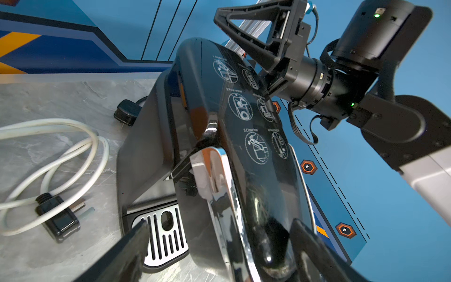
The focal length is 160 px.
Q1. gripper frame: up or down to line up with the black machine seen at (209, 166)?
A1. Up

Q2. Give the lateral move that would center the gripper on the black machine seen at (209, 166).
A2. Left: 0.007 m

